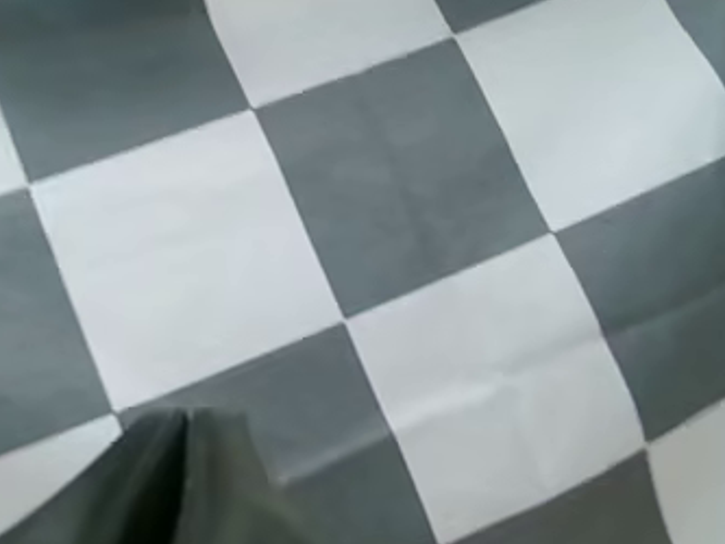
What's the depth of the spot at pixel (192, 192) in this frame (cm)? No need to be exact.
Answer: About 47 centimetres.
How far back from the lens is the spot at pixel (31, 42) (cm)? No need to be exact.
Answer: About 45 centimetres.
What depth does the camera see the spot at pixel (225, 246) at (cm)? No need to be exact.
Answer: About 47 centimetres.
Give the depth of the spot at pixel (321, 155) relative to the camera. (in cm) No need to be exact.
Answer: About 49 centimetres.
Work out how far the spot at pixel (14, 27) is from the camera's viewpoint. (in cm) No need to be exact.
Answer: About 45 centimetres.
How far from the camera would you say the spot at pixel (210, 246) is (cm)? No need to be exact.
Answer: About 47 centimetres.
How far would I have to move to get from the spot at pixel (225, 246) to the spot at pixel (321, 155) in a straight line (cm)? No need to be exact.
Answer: About 8 centimetres.
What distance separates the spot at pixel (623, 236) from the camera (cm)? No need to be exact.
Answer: About 51 centimetres.
